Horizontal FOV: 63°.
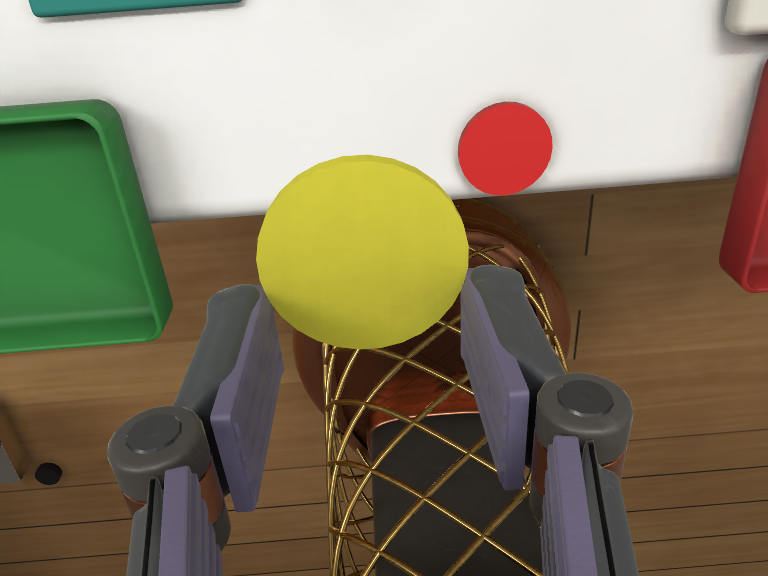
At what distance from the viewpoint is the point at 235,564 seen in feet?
5.932

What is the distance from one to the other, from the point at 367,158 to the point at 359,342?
0.044 meters

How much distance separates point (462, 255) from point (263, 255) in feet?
0.141

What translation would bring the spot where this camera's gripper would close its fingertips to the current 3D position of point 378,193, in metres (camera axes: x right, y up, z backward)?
(0.002, 0.034, 0.008)

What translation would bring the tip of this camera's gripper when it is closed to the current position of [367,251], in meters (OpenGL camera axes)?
(-0.001, 0.022, 0.002)

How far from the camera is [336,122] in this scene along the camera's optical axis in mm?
299

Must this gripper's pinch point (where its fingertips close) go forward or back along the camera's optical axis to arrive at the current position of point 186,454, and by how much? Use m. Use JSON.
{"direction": "back", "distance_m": 0.039}

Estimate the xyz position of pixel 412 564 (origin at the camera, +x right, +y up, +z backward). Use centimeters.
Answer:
(4.4, -42.7, -96.4)

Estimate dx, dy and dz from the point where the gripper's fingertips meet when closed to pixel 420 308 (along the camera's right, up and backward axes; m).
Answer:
(0.011, 0.010, -0.006)

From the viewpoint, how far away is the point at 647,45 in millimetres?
288

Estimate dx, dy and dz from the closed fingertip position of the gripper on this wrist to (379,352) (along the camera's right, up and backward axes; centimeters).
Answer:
(-0.4, -8.1, -78.6)

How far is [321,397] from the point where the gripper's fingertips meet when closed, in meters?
1.145

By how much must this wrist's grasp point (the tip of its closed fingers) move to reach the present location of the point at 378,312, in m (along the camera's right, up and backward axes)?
(0.002, 0.009, -0.007)

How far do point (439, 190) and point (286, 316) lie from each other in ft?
0.147

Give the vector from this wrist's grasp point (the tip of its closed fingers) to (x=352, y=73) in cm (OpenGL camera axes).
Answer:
(-1.2, 11.4, -15.3)

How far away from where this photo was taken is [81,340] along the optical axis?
12.83 inches

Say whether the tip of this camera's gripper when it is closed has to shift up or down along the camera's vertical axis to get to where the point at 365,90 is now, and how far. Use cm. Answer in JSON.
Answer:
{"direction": "up", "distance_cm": 10.7}

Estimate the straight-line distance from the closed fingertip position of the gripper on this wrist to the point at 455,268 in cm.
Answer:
2.7

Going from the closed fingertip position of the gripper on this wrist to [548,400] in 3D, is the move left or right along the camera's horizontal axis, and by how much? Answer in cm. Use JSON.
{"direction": "right", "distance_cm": 2.9}

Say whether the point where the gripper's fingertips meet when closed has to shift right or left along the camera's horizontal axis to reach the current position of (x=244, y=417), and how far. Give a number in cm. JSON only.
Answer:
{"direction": "left", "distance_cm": 2.2}
